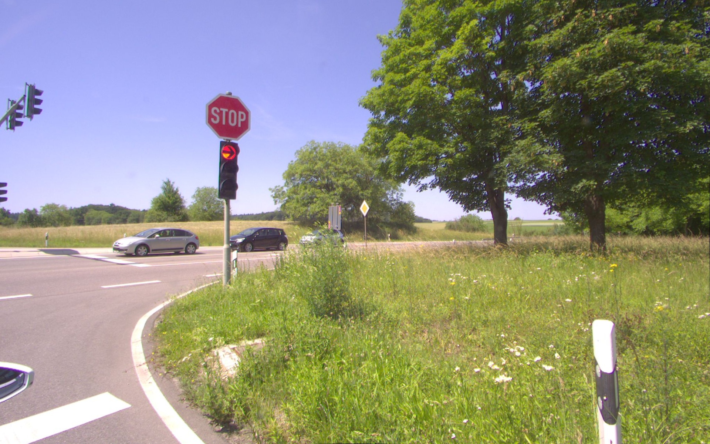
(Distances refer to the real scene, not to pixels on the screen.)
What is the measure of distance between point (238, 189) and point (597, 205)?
13.3 m

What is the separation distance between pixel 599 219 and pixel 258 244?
746 inches

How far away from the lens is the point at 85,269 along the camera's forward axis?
13.0 metres

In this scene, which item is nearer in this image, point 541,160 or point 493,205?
point 541,160

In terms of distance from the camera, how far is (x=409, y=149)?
13.2 metres

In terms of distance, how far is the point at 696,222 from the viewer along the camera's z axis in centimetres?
4037

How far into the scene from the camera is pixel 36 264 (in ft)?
46.2

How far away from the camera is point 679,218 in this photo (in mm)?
37528

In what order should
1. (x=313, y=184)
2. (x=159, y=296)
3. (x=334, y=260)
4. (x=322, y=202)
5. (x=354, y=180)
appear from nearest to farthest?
(x=334, y=260) → (x=159, y=296) → (x=322, y=202) → (x=313, y=184) → (x=354, y=180)

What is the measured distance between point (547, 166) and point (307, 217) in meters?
45.7

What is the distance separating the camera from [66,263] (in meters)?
14.8

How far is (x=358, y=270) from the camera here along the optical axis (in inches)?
328

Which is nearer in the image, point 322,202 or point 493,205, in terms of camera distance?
point 493,205

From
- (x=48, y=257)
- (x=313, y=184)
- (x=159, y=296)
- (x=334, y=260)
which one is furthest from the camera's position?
(x=313, y=184)

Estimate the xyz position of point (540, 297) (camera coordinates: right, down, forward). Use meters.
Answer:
(2.96, 1.06, 5.81)

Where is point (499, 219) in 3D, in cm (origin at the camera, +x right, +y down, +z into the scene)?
(618, -40, 1561)

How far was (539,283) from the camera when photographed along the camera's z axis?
20.5ft

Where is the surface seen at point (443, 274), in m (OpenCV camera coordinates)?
(1.73, 0.86, 7.09)

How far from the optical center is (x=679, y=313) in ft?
17.2

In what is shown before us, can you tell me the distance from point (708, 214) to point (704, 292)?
126 feet

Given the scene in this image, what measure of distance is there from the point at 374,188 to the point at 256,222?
57.7ft

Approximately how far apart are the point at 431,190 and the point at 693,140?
924 cm

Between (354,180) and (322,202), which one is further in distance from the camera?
(354,180)
